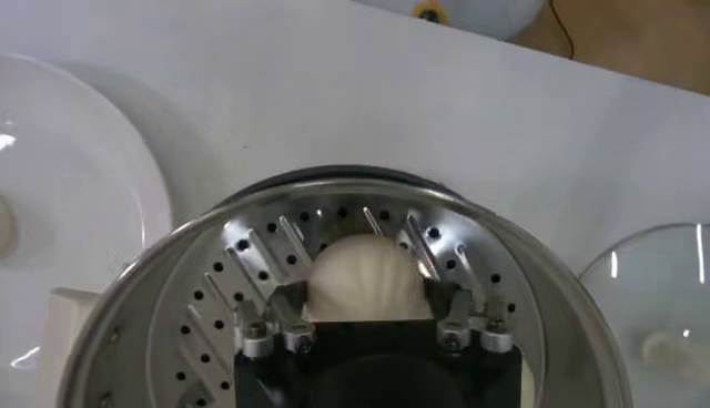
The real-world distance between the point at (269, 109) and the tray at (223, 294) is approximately 0.193m.
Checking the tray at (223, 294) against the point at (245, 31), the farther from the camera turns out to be the point at (245, 31).
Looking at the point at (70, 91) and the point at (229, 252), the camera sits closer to the point at (229, 252).
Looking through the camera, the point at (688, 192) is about 0.397m away.
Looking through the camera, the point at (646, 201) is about 0.397m away.
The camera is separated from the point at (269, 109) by 0.367m.
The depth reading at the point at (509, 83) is 0.369m.
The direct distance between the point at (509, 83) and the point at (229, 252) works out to 0.312m.
